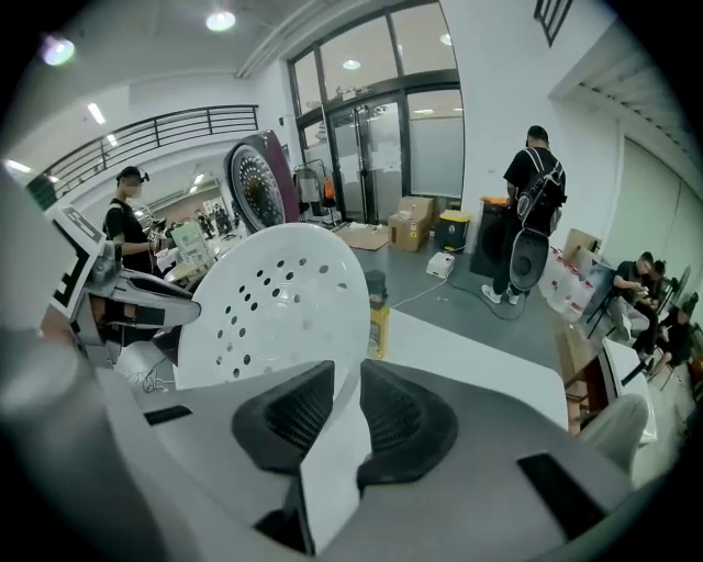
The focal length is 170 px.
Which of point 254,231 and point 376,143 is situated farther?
point 376,143

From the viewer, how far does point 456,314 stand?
130.9 cm

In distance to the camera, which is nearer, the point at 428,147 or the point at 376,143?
the point at 428,147

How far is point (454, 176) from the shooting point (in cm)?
211.7

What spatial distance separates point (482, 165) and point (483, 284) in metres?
1.634

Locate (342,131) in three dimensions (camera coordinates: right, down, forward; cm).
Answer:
(-14.2, -290.2, 267.6)

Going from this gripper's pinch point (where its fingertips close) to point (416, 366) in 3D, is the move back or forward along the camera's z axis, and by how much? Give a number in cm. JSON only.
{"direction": "forward", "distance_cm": 21.0}

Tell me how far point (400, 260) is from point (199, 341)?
2212mm

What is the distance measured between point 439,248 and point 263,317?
2.642m

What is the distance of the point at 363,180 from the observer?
3012 millimetres

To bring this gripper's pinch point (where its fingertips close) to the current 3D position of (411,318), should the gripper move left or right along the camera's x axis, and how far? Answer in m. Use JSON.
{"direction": "right", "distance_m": 0.176}

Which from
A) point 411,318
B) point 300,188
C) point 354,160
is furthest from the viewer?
point 300,188

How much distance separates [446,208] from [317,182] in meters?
2.711

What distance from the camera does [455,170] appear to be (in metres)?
2.056

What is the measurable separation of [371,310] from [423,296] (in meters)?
1.460

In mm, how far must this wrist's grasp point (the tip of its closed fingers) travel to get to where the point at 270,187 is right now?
342

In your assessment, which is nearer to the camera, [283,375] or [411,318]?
[283,375]

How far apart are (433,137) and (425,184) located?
78.7 cm

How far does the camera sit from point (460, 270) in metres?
1.824

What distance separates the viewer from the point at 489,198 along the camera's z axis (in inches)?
54.03

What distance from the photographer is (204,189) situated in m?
4.350

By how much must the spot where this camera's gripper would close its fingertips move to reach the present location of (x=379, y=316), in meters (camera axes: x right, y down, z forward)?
(0.058, 0.015, 0.169)

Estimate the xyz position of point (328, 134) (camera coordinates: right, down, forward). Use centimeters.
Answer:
(-41.9, -293.9, 279.1)

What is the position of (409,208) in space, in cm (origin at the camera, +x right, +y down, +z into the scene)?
(90.6, -104.5, 233.2)

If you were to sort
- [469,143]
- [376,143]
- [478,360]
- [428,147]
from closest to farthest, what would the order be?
1. [478,360]
2. [469,143]
3. [428,147]
4. [376,143]

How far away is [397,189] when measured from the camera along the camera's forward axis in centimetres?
279.9

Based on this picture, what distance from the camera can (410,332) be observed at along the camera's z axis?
1.290 feet
